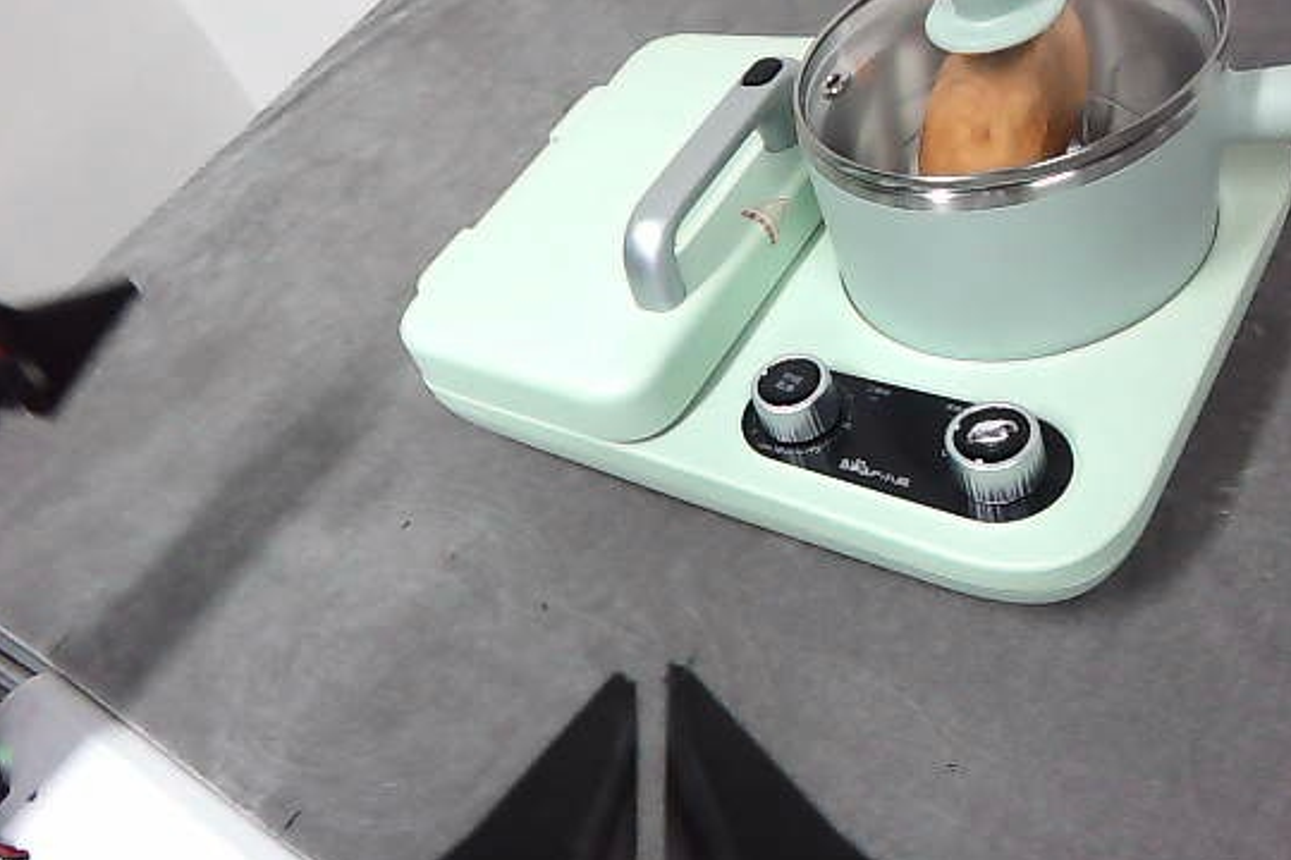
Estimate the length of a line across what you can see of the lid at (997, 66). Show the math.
True span ≈ 14.9 cm
Endpoints: (804, 66), (1213, 66)
Span in pixels = 1213 − 804 = 409 px
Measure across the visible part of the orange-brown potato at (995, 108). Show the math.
True span ≈ 6.9 cm
Endpoints: (920, 140), (1088, 70)
Span in pixels = √((1088 − 920)² + (140 − 70)²) = 182 px
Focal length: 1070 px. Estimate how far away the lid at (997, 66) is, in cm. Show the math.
Distance from the camera = focal length × true span / span in pixels = 1070 × 14.9 / 409 = 39.0 cm
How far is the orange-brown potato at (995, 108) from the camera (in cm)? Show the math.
Distance from the camera = focal length × true span / span in pixels = 1070 × 6.9 / 182 = 40.6 cm
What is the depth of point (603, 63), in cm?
80.9
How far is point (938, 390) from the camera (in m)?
0.432
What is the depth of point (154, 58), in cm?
151.8
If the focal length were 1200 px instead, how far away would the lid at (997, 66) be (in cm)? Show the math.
Distance from the camera = focal length × true span / span in pixels = 1200 × 14.9 / 409 = 43.7 cm
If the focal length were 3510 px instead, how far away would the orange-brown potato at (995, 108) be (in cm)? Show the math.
Distance from the camera = focal length × true span / span in pixels = 3510 × 6.9 / 182 = 133.1 cm
